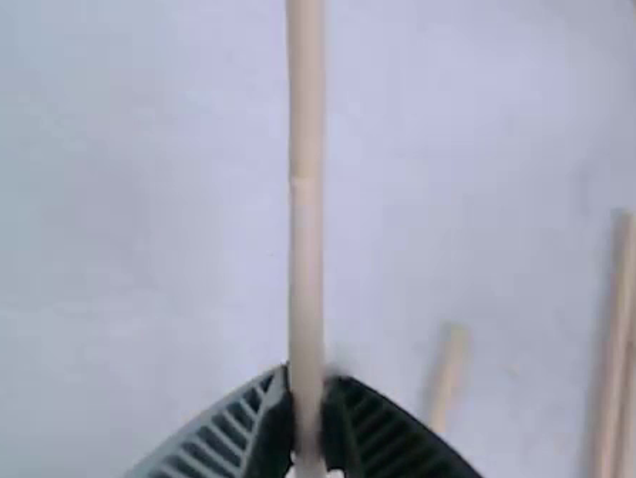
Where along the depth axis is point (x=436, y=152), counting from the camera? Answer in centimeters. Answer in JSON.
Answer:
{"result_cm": 21.7}
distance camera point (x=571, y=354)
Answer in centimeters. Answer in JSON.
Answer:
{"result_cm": 20.9}
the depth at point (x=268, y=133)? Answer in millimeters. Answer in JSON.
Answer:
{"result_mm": 226}
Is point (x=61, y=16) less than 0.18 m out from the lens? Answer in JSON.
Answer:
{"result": false}
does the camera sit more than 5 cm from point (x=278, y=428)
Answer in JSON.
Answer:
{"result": true}
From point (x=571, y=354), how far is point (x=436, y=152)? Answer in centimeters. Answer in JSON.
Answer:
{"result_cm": 8.1}
